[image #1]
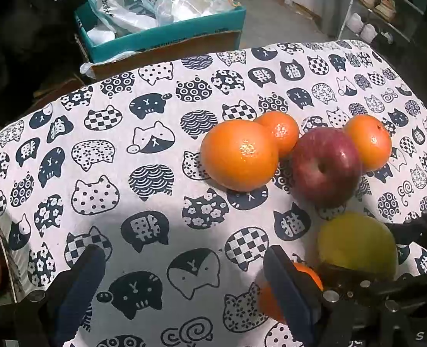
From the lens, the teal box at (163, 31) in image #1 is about 382 millimeters away.
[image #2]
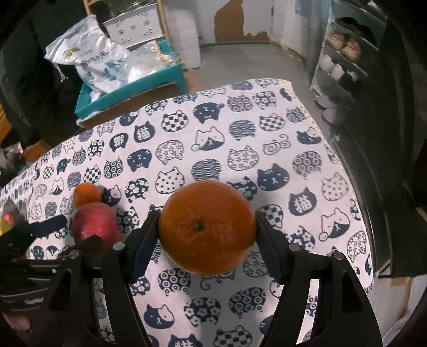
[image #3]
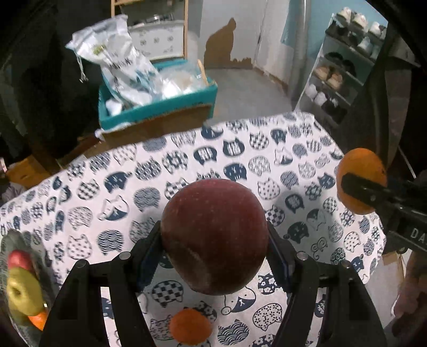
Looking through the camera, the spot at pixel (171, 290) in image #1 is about 158 millimeters away.
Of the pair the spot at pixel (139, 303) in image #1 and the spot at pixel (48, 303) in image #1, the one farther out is the spot at pixel (139, 303) in image #1.
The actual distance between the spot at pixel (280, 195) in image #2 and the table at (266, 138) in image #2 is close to 83 millimeters.
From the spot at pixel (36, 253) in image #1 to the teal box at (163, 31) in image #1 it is 413 millimeters.
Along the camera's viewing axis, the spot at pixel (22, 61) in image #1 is 391 millimeters out.
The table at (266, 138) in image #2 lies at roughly 221 millimeters from the camera.
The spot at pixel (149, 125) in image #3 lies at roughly 413 millimeters from the camera.
